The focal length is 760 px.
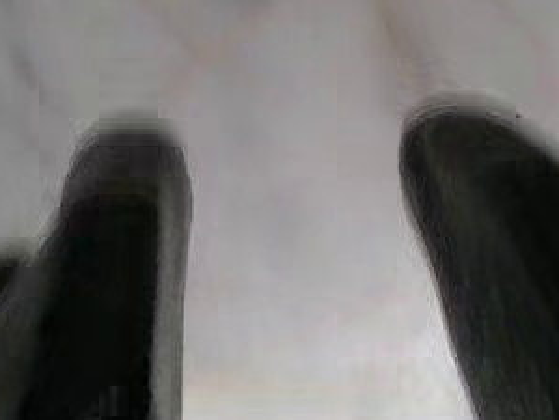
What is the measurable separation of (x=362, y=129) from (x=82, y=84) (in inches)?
10.07

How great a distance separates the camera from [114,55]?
65.1 cm

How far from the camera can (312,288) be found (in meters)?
0.689

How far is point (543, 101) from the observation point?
76.3 centimetres

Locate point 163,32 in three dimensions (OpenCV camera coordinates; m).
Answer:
(-0.105, -0.158, 0.657)

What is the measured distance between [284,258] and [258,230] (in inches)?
1.35

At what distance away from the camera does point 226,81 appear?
66.8 centimetres

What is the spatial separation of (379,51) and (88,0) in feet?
0.885

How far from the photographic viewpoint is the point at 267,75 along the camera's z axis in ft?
2.211

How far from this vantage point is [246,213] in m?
0.676

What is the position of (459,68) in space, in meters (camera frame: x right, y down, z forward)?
(0.170, -0.136, 0.724)

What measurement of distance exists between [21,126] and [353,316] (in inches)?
13.45

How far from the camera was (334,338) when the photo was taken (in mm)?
695

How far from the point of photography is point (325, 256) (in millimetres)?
690

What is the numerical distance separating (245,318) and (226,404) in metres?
0.077

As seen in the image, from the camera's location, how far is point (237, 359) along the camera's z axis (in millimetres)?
679

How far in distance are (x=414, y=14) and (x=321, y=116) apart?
0.137 metres

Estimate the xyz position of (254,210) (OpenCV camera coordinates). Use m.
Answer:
(-0.024, 0.000, 0.677)
